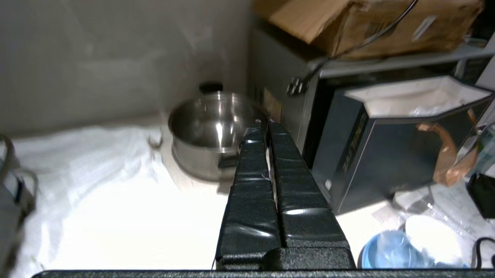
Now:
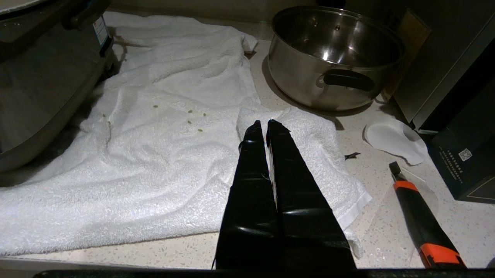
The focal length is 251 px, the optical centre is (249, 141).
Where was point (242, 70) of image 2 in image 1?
[155, 164]
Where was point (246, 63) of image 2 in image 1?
[157, 155]
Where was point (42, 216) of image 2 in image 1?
out of view
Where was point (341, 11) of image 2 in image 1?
[220, 95]
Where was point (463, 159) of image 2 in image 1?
[328, 188]
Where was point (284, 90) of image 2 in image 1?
[194, 173]
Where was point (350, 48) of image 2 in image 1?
[236, 120]
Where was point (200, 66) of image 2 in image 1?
[117, 173]
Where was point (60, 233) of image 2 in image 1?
out of view
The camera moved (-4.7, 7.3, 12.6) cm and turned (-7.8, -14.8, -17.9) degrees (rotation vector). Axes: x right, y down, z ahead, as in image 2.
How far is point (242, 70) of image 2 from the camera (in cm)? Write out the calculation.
In image 1: (155, 164)
Lens distortion: small
With the camera's turn undone = (155, 164) rotated by (7.8, 14.8, 17.9) degrees = (226, 111)
Disparity in y = 111 - 70 = 41 px
Pixels from centre = 111 - 141 = -30 px
Depth = (focal length × move down - pixels from centre × move ahead) / disparity = (251 × 7.3 - (-30) × 12.6) / 41 = (1832.3 - (-378)) / 41 = 2210.3 / 41 = 53.9 cm
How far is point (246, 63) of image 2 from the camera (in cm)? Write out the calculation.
In image 1: (157, 155)
Lens distortion: small
With the camera's turn undone = (157, 155) rotated by (7.8, 14.8, 17.9) degrees = (230, 104)
Disparity in y = 104 - 63 = 41 px
Pixels from centre = 104 - 141 = -37 px
Depth = (focal length × move down - pixels from centre × move ahead) / disparity = (251 × 7.3 - (-37) × 12.6) / 41 = (1832.3 - (-466.2)) / 41 = 2298.5 / 41 = 56.1 cm
